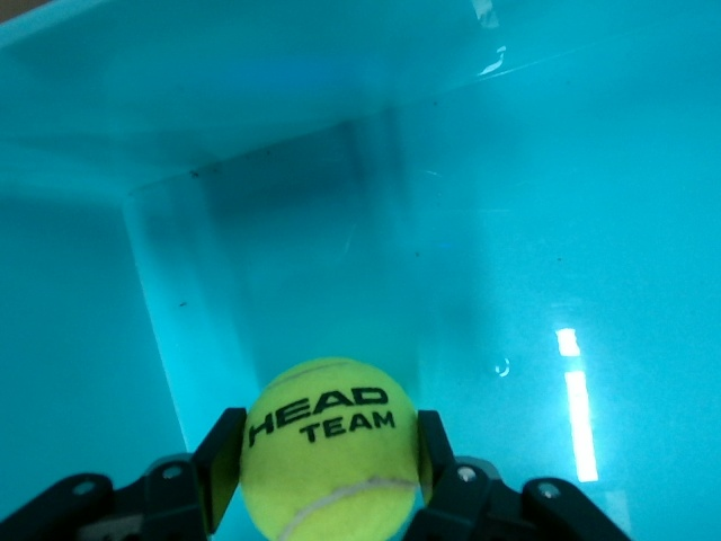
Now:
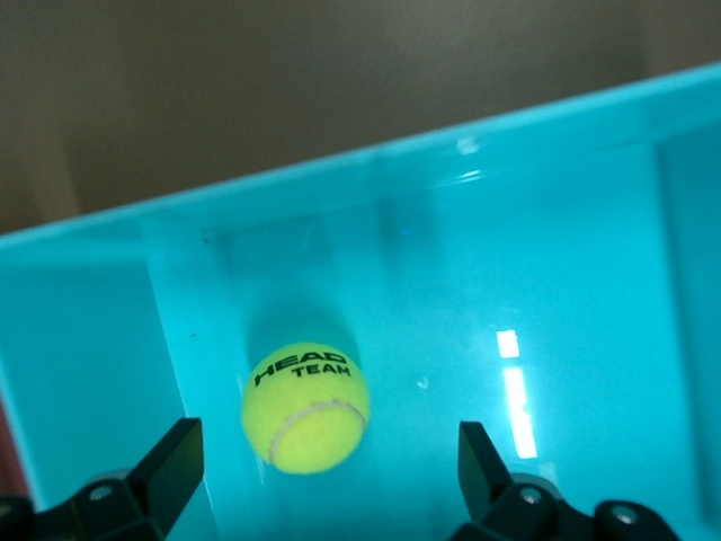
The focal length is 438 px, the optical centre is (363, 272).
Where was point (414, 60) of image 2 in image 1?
out of view
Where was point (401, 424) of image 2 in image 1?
[471, 428]
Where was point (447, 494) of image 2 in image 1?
hidden
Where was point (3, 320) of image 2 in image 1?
out of view
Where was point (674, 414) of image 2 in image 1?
out of view
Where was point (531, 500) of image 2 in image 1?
on the gripper
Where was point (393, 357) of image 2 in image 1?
[458, 330]
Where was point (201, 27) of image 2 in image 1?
out of view
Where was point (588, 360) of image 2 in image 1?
out of view
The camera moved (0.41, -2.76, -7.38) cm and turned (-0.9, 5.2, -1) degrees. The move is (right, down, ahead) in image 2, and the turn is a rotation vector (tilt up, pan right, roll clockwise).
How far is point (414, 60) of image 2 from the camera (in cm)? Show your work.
In image 1: out of view, so can't triangulate
Estimated depth ≈ 22.3 cm
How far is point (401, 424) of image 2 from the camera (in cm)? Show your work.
In image 1: (471, 428)
Lens distortion: small
With the camera's turn undone = (471, 428) rotated by (0.9, -5.2, 1) degrees = (427, 419)
Disparity in x = 427 − 401 = 26 px
Pixels from centre = 427 − 363 = 64 px
Depth = (focal length × move right − pixels from centre × move ahead) / disparity = (438 × 0.41 − 64 × (-7.38)) / 26 = (179.58 − (-472.32)) / 26 = 651.9 / 26 = 25.1 cm
